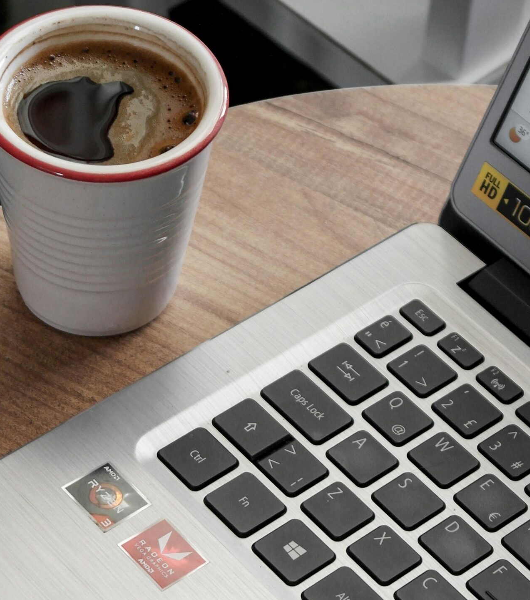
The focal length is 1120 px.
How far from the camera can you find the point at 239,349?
0.49m

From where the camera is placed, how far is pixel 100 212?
0.44 metres

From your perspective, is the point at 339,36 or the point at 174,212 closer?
the point at 174,212

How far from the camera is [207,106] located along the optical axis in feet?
1.48

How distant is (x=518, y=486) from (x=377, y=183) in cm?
21

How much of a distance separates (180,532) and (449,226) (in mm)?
212

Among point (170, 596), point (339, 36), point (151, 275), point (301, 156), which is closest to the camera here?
point (170, 596)

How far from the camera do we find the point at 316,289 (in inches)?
20.4

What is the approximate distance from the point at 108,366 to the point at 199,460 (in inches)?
3.3

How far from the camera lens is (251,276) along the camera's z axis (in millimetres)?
557

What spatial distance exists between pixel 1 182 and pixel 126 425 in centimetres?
11

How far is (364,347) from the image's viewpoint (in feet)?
1.61

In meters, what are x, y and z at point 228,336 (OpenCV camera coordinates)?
(-0.02, 0.02, 0.50)

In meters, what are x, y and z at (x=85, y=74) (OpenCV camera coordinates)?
(-0.08, -0.09, 0.48)

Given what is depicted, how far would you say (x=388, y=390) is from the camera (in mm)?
479

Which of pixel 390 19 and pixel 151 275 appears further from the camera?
pixel 390 19

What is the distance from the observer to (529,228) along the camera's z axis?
0.51m

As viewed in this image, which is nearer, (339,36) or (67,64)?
(67,64)

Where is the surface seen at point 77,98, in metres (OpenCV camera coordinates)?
(-0.08, -0.08, 0.47)

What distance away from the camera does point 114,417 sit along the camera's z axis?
0.47 meters

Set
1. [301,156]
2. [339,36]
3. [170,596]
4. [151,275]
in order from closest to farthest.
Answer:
[170,596], [151,275], [301,156], [339,36]

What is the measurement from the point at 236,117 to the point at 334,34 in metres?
0.39

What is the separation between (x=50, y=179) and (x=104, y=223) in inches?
1.2
